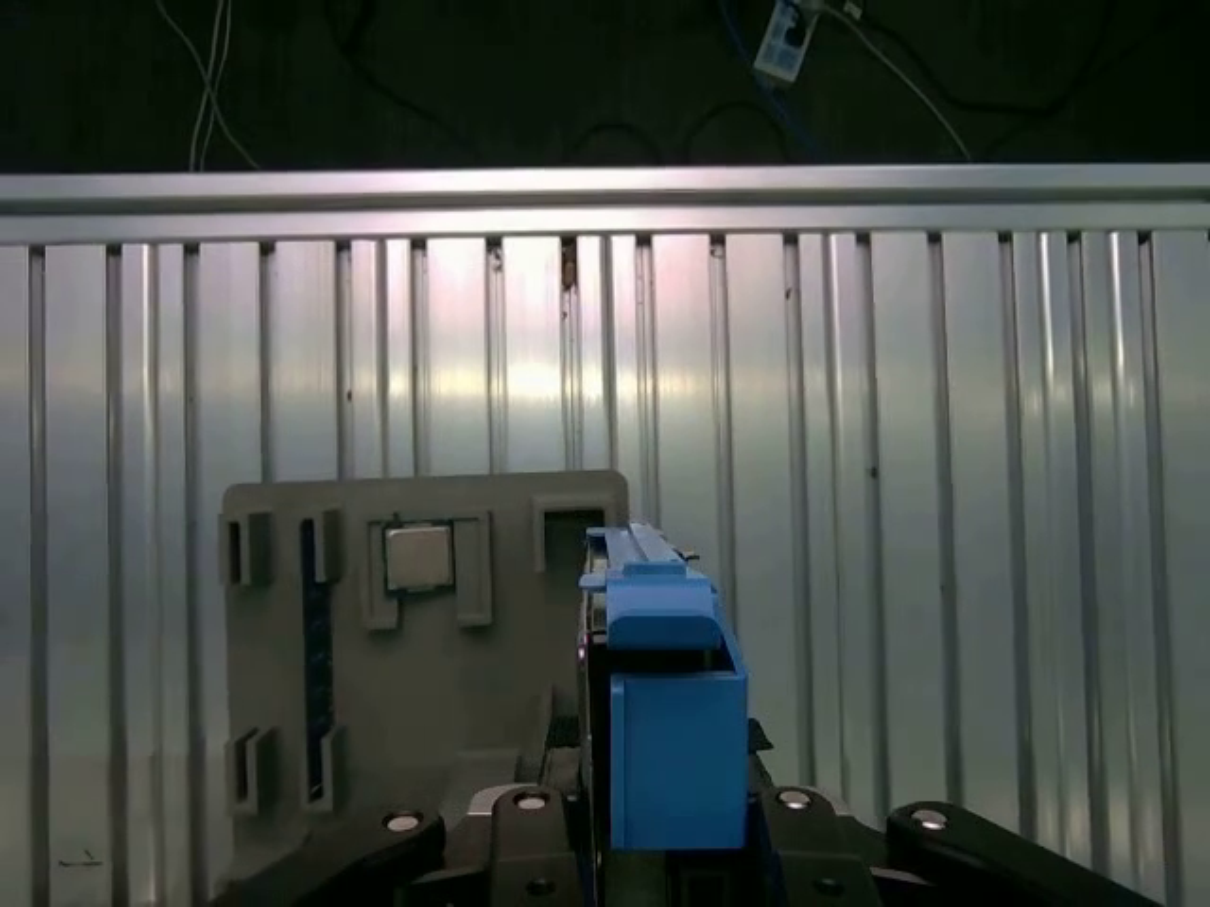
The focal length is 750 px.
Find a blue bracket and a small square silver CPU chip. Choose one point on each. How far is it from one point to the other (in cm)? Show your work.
Blue bracket: at (677, 726), depth ≈ 11.2 cm
Small square silver CPU chip: at (418, 548), depth ≈ 37.7 cm
Offset in the image plane ≈ 10.3 cm
Depth offset = 37.7 - 11.2 = 26.5 cm
Distance = √(offset in the image plane² + depth offset²) = √(10.3² + 26.5²) = 28.4 cm
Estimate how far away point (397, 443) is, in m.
0.395
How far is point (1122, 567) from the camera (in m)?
0.407
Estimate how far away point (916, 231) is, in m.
0.409
